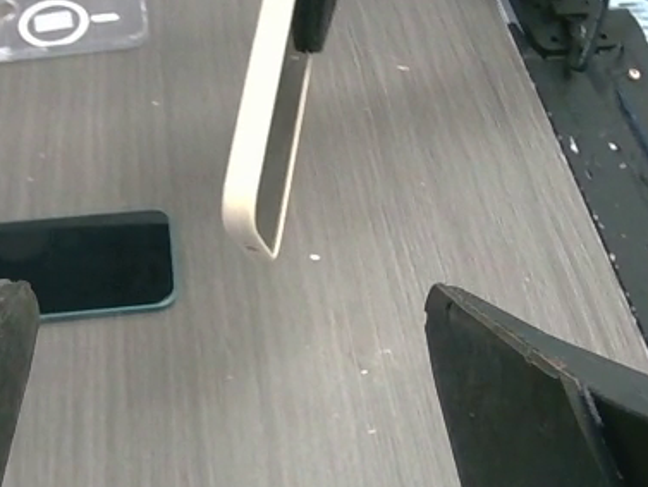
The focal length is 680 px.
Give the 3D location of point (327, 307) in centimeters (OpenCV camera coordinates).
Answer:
(0.1, 3.9, 41.9)

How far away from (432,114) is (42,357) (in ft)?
1.047

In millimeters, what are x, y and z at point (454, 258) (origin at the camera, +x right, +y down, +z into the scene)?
(82, 10, 446)

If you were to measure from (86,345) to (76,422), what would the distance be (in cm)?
4.6

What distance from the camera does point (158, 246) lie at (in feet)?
1.389

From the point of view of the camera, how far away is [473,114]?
512 millimetres

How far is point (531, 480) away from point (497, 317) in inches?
1.21

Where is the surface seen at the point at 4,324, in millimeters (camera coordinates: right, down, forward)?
(-62, 16, 125)

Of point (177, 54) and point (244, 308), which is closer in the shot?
point (244, 308)

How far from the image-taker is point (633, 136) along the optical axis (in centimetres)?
51.5

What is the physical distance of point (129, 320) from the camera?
15.77 inches

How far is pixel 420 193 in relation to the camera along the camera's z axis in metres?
0.470

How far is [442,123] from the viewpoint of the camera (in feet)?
1.653

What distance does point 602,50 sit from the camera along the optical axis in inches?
21.84

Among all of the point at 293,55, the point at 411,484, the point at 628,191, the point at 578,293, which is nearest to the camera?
the point at 293,55

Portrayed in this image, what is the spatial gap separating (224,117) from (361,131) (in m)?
0.101

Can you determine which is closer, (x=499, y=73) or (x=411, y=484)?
(x=411, y=484)

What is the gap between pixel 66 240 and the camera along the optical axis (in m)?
0.418

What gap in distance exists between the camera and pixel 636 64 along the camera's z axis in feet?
1.800

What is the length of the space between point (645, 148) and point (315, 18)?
12.56 inches

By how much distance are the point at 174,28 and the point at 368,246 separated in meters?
0.247

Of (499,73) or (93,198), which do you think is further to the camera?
(499,73)

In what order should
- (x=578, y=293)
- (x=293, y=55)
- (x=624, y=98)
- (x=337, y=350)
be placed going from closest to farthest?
1. (x=293, y=55)
2. (x=337, y=350)
3. (x=578, y=293)
4. (x=624, y=98)
